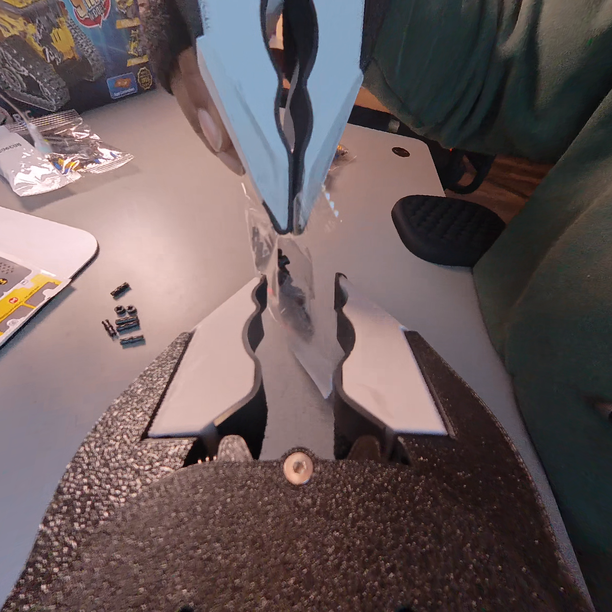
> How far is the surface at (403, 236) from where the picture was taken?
about 33.6 cm
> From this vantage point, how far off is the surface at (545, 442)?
about 20.3 cm
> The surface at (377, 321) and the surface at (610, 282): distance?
about 19.5 cm
